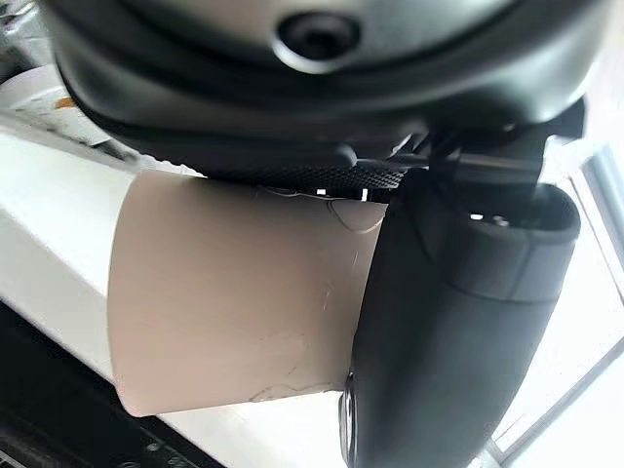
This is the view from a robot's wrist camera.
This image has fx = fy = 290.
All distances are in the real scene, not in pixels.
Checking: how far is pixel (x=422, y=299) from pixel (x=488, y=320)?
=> Best guess: 1.3 centimeters.
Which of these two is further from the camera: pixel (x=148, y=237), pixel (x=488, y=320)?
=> I think pixel (x=148, y=237).
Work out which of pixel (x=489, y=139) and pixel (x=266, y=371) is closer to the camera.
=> Pretty sure it's pixel (x=489, y=139).
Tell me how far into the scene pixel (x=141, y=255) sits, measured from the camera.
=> Looks like 7.8 centimeters.
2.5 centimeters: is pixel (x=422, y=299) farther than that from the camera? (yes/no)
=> Yes.
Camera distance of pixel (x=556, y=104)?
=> Maybe 5.0 centimeters.
